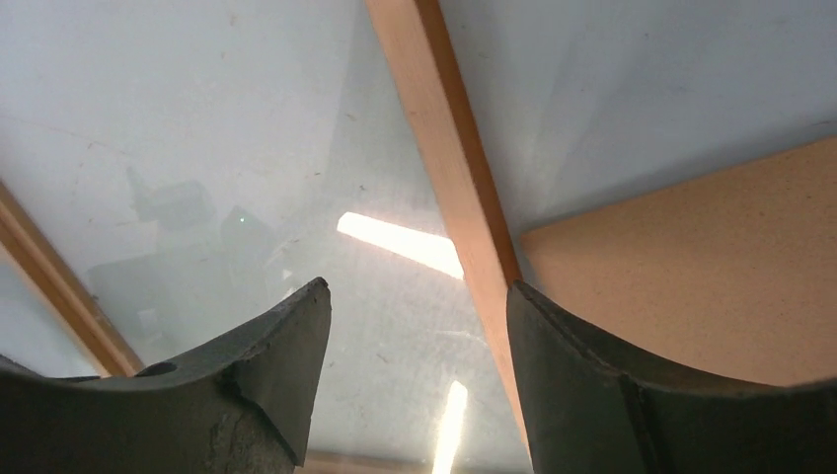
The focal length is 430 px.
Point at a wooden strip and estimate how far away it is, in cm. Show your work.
Pixel: (36, 261)
Edges: (42, 297), (73, 273)
Size in pixels = sqrt((73 - 42)^2 + (297 - 273)^2) = 39 px
Real size ≈ 2.6 cm
Distance = focal length * real size / size in pixels = 430 * 2.6 / 39 = 28.7 cm
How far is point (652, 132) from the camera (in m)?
0.130
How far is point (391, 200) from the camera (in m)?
0.177
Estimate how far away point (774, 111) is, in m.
0.117
